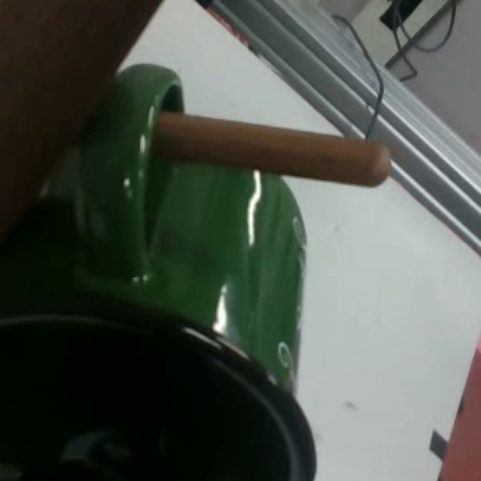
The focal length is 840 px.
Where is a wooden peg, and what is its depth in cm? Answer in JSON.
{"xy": [266, 150], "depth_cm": 16.0}
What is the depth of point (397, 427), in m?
0.555
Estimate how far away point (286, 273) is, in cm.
19.6
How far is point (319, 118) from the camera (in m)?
0.708
